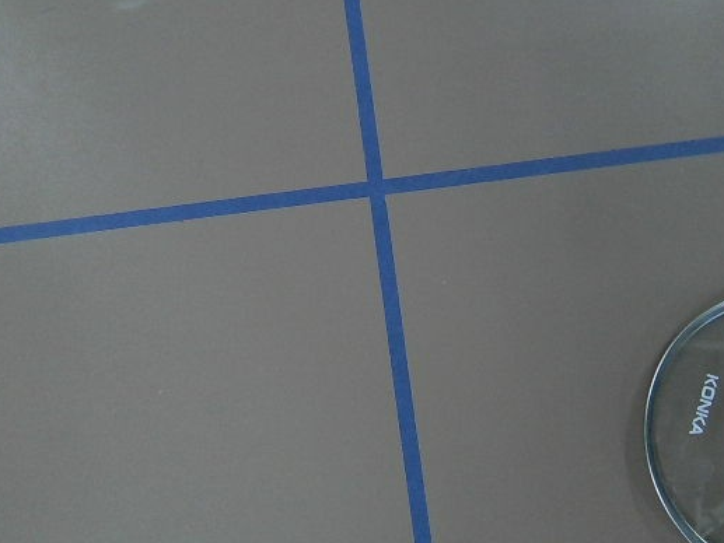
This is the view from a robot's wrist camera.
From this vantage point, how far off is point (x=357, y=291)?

40.0 centimetres

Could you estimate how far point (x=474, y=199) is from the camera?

40.6 centimetres

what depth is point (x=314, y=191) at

40.8 centimetres

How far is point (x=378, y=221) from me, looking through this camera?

40.5 centimetres

